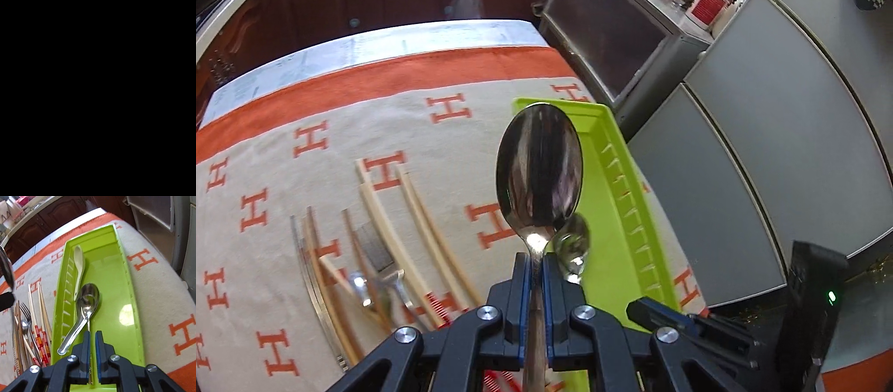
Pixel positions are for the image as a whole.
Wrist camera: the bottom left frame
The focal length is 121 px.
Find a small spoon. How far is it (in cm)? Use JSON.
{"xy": [88, 312], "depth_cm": 19.2}
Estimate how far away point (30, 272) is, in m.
0.36
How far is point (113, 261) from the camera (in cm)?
22.5
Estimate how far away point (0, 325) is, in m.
0.34
